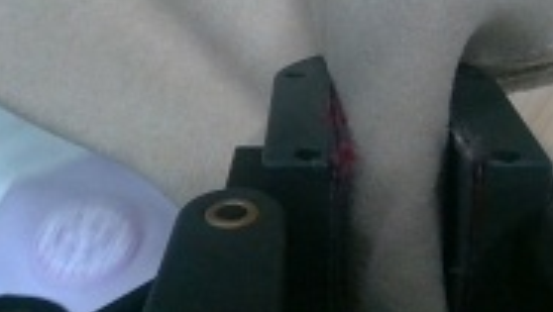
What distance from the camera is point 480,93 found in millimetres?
92

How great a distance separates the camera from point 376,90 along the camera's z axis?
0.290 ft

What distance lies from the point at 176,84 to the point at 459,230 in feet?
0.234

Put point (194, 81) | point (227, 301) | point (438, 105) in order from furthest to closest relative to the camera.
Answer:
point (194, 81)
point (438, 105)
point (227, 301)

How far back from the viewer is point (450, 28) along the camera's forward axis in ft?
0.285

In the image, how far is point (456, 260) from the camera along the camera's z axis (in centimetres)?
8.2

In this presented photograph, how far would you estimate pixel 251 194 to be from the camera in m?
0.077

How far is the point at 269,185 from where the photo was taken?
3.10 inches

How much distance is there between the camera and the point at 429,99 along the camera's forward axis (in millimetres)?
86

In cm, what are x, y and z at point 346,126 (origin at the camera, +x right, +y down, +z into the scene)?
(1.0, -0.4, 9.2)

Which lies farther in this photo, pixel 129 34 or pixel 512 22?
pixel 129 34

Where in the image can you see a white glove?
(13,212)

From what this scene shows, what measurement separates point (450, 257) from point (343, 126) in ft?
0.076

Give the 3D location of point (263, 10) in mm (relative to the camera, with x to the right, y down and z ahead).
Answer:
(-2, -28, 120)

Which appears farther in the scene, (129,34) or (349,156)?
(129,34)

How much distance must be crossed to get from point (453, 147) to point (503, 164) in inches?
0.41

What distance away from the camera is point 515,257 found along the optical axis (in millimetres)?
78

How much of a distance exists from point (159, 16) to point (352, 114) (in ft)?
0.188
